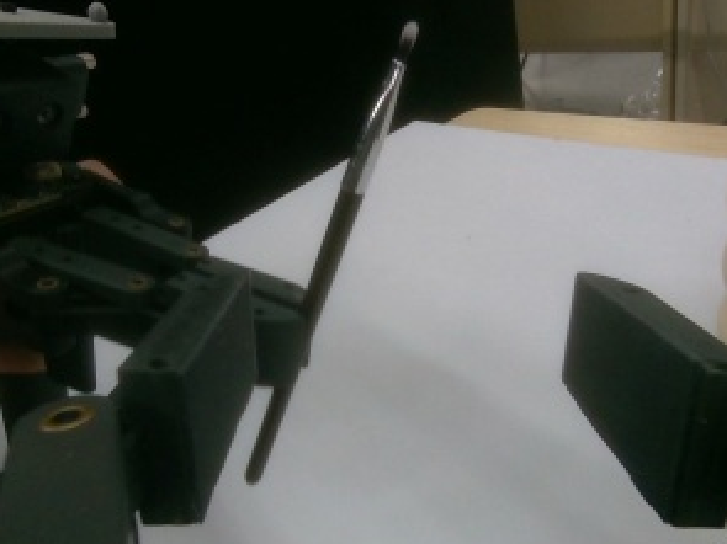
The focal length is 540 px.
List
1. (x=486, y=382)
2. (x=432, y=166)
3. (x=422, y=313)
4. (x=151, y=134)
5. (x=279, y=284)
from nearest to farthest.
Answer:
(x=279, y=284), (x=486, y=382), (x=422, y=313), (x=432, y=166), (x=151, y=134)

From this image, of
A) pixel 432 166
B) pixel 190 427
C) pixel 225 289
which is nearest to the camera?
pixel 190 427

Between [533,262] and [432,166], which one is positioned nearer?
[533,262]

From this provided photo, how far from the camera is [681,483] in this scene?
77 mm

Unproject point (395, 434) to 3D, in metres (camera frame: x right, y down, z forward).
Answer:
(0.016, 0.081, 0.266)

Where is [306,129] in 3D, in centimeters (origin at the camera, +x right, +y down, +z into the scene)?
(-10.9, -27.6, 103.1)

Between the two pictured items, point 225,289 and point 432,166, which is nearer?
point 225,289

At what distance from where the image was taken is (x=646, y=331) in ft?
0.275

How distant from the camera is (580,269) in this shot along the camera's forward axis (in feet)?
1.078

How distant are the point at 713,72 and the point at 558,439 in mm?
1753

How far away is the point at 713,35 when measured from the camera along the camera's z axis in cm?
139.9

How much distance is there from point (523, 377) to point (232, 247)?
0.305m

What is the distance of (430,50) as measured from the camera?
1274 millimetres

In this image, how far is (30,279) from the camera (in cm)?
14.4

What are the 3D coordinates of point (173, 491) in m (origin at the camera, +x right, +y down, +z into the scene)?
(-0.025, 0.029, 0.072)

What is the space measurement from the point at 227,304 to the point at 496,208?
0.357m

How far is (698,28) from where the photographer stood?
1.412 metres

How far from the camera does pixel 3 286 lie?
142mm

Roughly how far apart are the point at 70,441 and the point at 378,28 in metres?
1.187

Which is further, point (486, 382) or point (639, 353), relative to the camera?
point (486, 382)

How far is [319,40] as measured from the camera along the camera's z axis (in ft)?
3.326

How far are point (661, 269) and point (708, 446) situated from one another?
265 millimetres

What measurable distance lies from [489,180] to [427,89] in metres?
0.931
